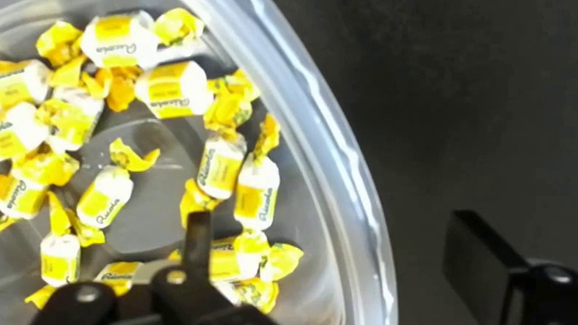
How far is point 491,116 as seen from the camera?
202 millimetres

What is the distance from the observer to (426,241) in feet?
0.73

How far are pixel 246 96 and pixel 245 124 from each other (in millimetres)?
14

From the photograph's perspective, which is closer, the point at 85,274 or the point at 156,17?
the point at 156,17

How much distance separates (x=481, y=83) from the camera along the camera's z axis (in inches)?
7.82

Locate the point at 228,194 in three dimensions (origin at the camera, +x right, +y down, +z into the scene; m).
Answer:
(-0.023, 0.012, 0.198)

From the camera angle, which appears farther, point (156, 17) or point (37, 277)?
point (37, 277)

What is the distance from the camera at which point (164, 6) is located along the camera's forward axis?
7.02 inches

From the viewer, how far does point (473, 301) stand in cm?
14.9

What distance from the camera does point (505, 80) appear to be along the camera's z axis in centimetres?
19.8

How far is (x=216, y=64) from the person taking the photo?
0.610 ft

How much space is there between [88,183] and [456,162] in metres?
0.14

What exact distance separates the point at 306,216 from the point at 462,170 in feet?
0.20

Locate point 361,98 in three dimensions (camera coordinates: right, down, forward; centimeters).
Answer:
(2.6, -2.3, 20.3)

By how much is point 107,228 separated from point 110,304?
0.12 meters

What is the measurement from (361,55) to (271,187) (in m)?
0.06

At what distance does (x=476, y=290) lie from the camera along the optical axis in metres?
0.15

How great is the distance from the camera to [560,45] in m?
0.19

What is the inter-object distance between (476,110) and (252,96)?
0.267ft

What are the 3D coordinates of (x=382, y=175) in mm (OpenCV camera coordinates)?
(36, 5, 214)
